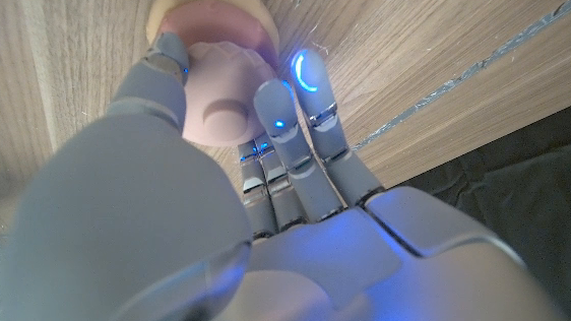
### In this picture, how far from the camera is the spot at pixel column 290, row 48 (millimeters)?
Roughly 195 millimeters.

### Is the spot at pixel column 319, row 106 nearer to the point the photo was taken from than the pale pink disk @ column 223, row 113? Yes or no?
yes

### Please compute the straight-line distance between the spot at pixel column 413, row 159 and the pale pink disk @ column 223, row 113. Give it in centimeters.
Around 41.5 centimeters.

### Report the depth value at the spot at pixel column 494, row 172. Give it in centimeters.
I'd estimate 41.2 centimeters.

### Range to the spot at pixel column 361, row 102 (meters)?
The spot at pixel column 361, row 102 sits about 0.267 meters away.

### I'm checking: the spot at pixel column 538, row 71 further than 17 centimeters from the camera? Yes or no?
yes

